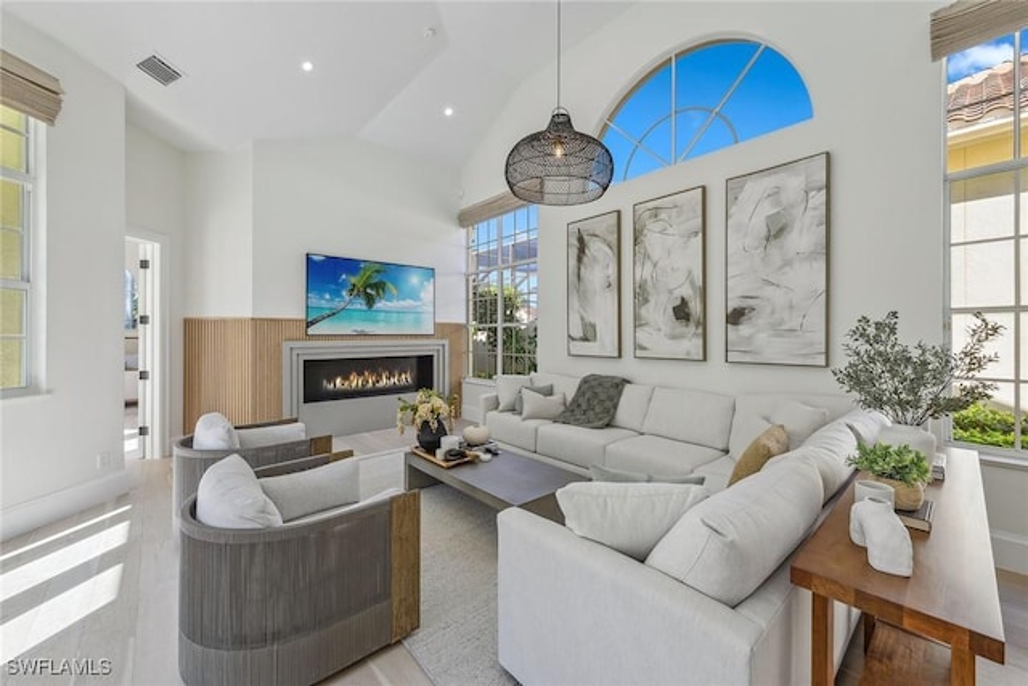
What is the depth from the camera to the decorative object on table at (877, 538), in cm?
111.5
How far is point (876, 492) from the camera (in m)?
1.398
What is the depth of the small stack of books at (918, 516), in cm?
136.4
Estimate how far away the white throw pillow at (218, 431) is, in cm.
253.7
